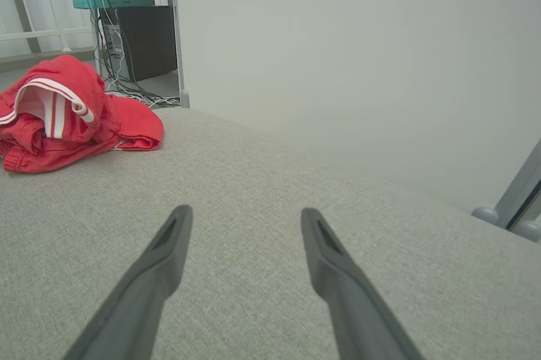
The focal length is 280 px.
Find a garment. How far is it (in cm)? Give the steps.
Position in the image: (52, 122)
Endpoints: (37, 64), (59, 167)
Span in pixels = sqrt((59 - 37)^2 + (167 - 64)^2) = 105 px
Actual span: about 11.2 cm
Distance from the camera = focal length * actual span / span in pixels = 280 * 11.2 / 105 = 29.9 cm
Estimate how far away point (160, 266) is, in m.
0.078
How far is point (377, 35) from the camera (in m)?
0.522
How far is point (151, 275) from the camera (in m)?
0.075
